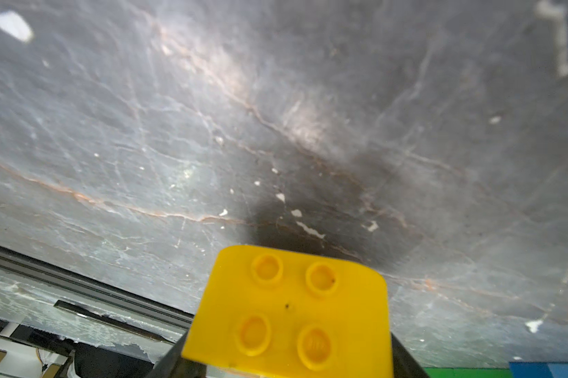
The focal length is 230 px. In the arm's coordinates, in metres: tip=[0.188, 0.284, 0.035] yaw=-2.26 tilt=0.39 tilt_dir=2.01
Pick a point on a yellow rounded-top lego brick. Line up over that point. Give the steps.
Yellow rounded-top lego brick: at (290, 321)
Spot straight below the gripper: (299, 269)
Gap right in the picture: about 0.002 m
Gap up in the picture: about 0.035 m, ignoring height (the point only appears below the landing spot because of the viewpoint)
Picture right, in the arm's axes = (cos(yaw), sin(yaw)) = (cos(-2.26), sin(-2.26)) = (-0.636, -0.772)
Picture up, in the arm's axes = (-sin(yaw), cos(yaw)) = (0.772, -0.636)
Move = gap right * picture right + gap up * picture up = 0.002 * (-0.636, -0.772) + 0.035 * (0.772, -0.636) = (0.026, -0.024) m
New position = tip + move = (0.188, 0.284) + (0.026, -0.024) = (0.214, 0.260) m
Length of the move = sqrt(0.026^2 + (-0.024)^2) = 0.035 m
Already lined up (within 0.02 m)? 0.035 >= 0.02, so no
